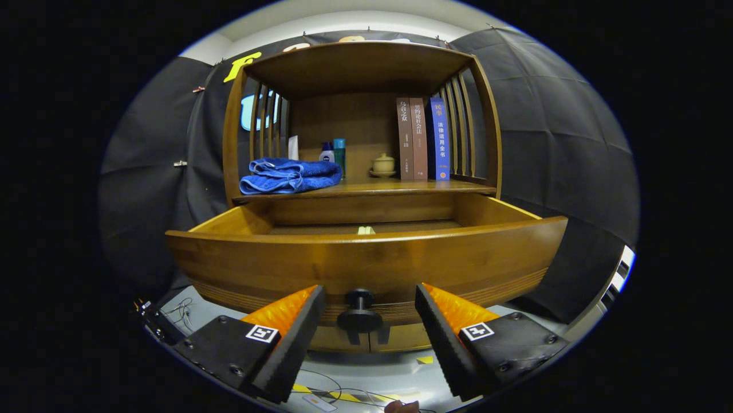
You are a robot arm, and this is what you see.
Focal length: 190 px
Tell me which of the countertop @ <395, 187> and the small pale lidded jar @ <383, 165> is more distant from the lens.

Of the two, the countertop @ <395, 187> and the small pale lidded jar @ <383, 165>, the farther is the small pale lidded jar.

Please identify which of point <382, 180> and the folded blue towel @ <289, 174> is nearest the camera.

Comparing how far point <382, 180> and the folded blue towel @ <289, 174> are from the camera, the nearer is the folded blue towel @ <289, 174>.

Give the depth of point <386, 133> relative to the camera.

From the viewpoint of this photo, point <386, 133> is 60.1cm away.

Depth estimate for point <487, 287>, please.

The distance between the lens and point <487, 287> is 16.0cm.

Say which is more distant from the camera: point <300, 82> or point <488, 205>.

Looking at point <300, 82> and point <488, 205>, the one further back is point <300, 82>.

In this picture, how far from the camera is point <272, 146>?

The camera sees point <272, 146> at a depth of 49.0cm.

